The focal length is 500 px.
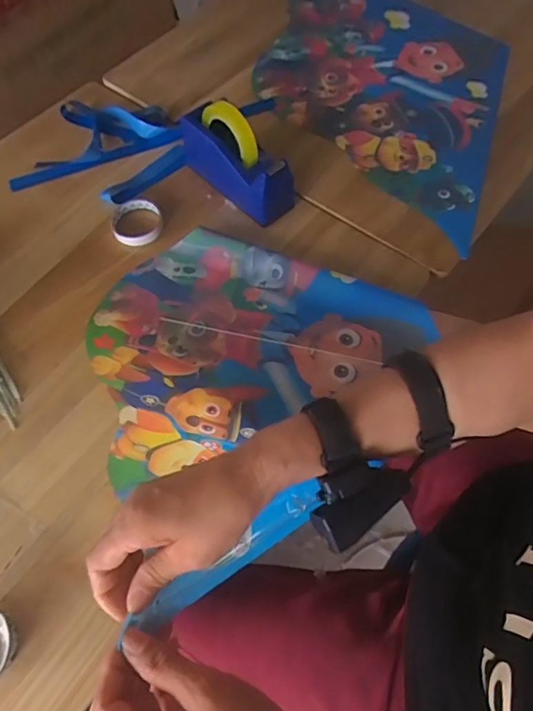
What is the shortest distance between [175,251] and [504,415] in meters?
0.579

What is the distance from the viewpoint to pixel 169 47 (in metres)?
1.030

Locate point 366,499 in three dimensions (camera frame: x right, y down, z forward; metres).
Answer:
(0.069, 0.099, 0.340)

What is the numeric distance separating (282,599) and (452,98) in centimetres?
95.5

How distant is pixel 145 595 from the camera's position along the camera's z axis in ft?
1.111

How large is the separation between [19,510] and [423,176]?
2.688ft

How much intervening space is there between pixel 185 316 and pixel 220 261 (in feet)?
0.356

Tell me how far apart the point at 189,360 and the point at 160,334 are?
0.212 feet

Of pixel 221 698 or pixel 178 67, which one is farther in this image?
pixel 178 67

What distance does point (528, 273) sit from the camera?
137.7 centimetres

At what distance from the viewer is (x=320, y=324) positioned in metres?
0.713

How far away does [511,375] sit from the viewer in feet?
1.139

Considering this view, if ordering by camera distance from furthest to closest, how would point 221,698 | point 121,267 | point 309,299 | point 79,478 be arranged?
point 121,267
point 309,299
point 79,478
point 221,698

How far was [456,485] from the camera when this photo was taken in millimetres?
599

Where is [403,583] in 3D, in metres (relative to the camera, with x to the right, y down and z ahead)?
(0.162, 0.268, 0.584)

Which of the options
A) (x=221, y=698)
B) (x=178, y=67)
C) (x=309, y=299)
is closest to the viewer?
(x=221, y=698)

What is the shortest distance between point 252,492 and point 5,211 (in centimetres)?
76.7

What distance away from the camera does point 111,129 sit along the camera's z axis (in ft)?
3.165

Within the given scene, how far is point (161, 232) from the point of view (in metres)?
0.829

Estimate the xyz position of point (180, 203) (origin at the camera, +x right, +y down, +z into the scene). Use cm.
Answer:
(-14.6, -25.8, 84.4)

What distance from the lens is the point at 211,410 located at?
0.656m

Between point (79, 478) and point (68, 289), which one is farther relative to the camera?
point (68, 289)

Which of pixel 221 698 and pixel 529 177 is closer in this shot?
pixel 221 698
